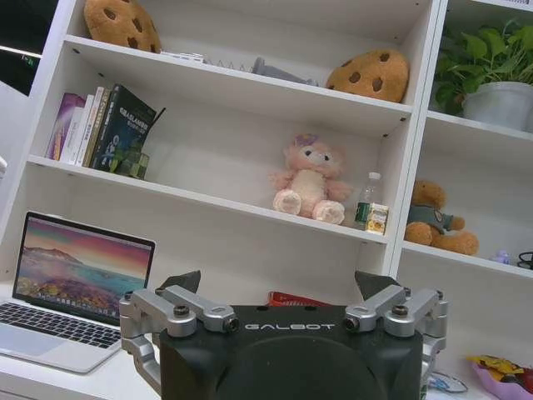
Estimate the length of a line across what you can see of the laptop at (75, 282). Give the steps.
True size ≈ 28.3 cm
Opposite edges: (54, 365), (90, 226)
Size in the image = √((90 - 54)² + (365 - 226)²) = 144 px
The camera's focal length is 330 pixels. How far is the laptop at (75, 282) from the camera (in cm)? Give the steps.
Depth = focal length · true size / size in the image = 330 · 28.3 / 144 = 64.9 cm
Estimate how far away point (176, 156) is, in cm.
108.6
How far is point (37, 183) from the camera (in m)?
0.906
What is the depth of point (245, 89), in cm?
92.4
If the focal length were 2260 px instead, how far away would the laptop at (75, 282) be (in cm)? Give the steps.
Depth = focal length · true size / size in the image = 2260 · 28.3 / 144 = 444.2 cm
